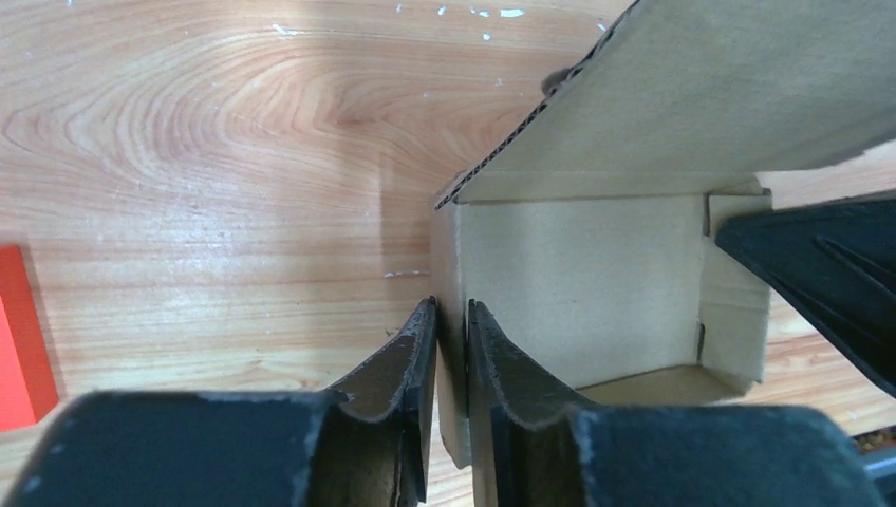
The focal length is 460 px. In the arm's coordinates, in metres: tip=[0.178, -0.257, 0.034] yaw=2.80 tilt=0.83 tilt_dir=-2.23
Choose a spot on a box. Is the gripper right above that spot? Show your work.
Box: at (530, 237)
Where the gripper would land: (451, 311)
Error right in the picture ~ 0.035 m
Error up in the picture ~ 0.023 m
Picture right, in the arm's axes = (cos(yaw), sin(yaw)) = (cos(2.80), sin(2.80)) = (-0.942, 0.335)
Picture up, in the arm's axes = (-sin(yaw), cos(yaw)) = (-0.335, -0.942)
Move = error right * picture right + error up * picture up = 0.035 * (-0.942, 0.335) + 0.023 * (-0.335, -0.942) = (-0.041, -0.010) m
Goal = tip + move = (0.178, -0.257) + (-0.041, -0.010) = (0.137, -0.267) m
Distance to move = sqrt((-0.041)**2 + (-0.010)**2) = 0.042 m
Lined up (within 0.02 m)? 0.042 >= 0.02, so no
